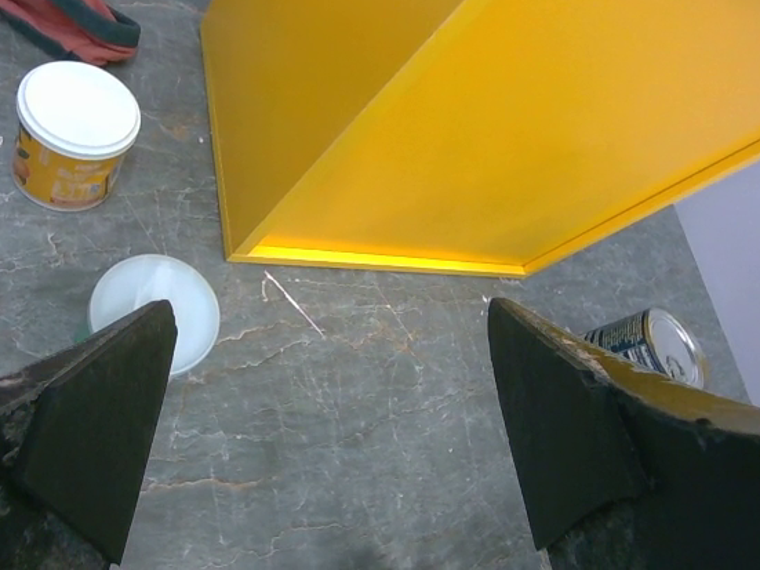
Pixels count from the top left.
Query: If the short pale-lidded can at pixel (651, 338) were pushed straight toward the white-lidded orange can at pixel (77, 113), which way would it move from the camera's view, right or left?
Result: left
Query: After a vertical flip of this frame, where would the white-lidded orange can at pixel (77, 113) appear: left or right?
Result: left
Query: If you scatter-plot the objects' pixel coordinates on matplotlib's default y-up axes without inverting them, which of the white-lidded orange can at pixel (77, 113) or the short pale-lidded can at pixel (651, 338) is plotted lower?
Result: the white-lidded orange can
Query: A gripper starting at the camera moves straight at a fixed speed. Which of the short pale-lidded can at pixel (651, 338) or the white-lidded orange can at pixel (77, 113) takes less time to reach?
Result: the white-lidded orange can
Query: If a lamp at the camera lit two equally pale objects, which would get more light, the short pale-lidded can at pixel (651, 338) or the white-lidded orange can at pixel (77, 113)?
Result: the white-lidded orange can
